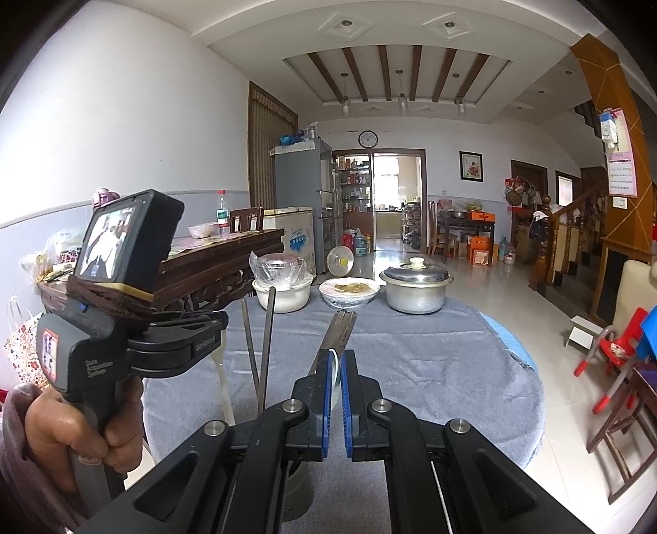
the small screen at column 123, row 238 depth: 0.10 m
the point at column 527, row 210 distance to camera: 3.76 m
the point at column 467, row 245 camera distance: 4.04 m
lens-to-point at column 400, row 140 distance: 4.07 m
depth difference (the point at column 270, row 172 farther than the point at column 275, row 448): 2.96 m
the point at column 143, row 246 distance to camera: 0.10 m
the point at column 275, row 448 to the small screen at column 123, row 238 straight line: 0.12 m
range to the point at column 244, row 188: 2.50 m
